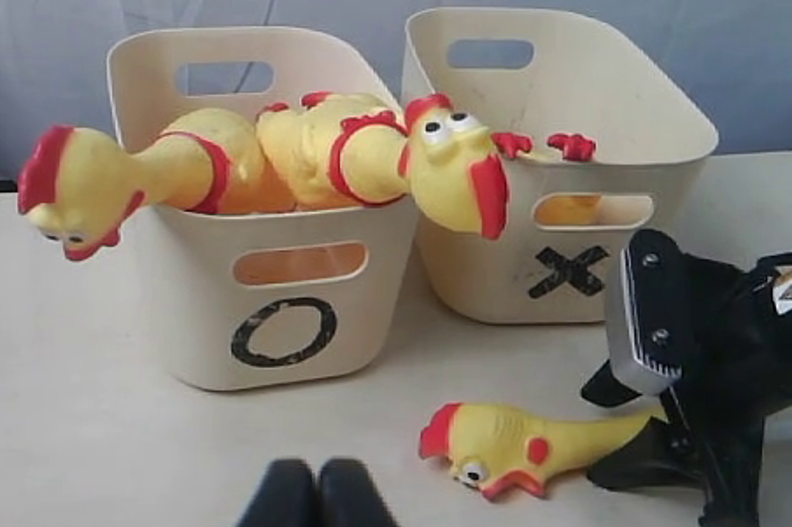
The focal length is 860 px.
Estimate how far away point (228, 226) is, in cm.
44.6
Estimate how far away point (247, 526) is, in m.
0.096
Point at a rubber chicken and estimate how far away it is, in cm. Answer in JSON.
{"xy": [500, 447], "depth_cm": 49.2}
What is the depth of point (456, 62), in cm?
76.5
